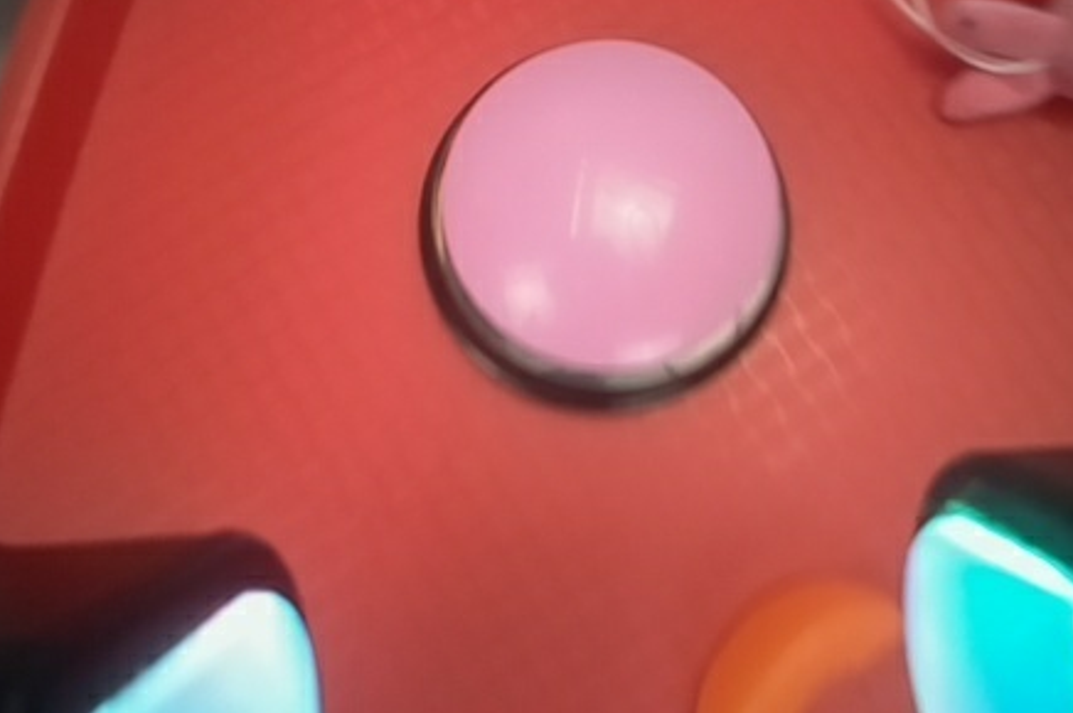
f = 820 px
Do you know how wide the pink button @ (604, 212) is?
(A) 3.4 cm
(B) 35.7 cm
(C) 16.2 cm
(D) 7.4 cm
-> (D)
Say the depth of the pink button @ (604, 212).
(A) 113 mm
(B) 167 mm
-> (B)
